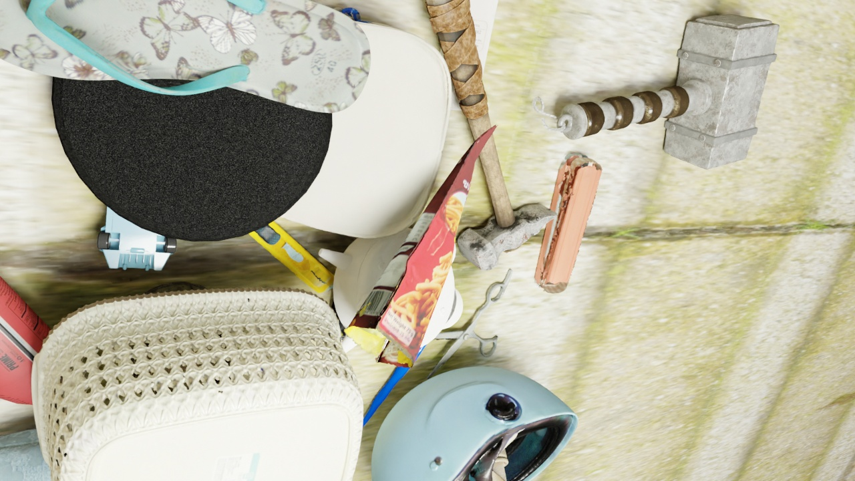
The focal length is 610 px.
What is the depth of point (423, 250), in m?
0.516
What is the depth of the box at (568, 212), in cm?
76.8
